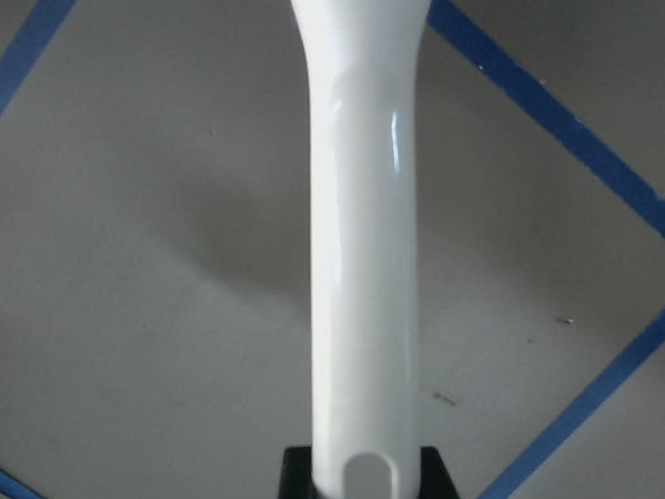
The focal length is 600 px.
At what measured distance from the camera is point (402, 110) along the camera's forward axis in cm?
13.5

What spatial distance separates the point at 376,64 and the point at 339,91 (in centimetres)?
1.0

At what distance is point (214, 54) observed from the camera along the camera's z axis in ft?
0.65

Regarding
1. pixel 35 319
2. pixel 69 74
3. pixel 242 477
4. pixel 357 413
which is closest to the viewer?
pixel 357 413

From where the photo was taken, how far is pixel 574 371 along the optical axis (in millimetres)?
232

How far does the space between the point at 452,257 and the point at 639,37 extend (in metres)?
0.10

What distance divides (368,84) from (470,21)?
8.7 centimetres

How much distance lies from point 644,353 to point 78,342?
213 millimetres

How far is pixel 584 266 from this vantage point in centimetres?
22.2

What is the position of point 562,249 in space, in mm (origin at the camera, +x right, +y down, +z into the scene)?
(84, 0, 220)

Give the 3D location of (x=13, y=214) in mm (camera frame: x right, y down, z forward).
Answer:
(-110, -12, 205)

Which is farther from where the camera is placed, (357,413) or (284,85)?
(284,85)

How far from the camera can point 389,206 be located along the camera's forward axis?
13.2 centimetres

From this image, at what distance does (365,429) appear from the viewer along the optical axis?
12.9 centimetres

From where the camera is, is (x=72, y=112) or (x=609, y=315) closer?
(x=72, y=112)

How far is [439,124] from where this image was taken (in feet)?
0.68

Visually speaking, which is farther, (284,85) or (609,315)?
(609,315)

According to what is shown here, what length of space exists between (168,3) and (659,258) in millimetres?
193

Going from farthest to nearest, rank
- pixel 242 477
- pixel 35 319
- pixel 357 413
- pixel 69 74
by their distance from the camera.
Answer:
pixel 242 477
pixel 35 319
pixel 69 74
pixel 357 413

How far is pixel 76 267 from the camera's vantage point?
0.695ft

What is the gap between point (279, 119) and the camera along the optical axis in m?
0.20

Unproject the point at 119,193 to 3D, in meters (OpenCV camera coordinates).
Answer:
(-0.074, -0.019, 0.206)

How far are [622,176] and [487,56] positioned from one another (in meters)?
0.07
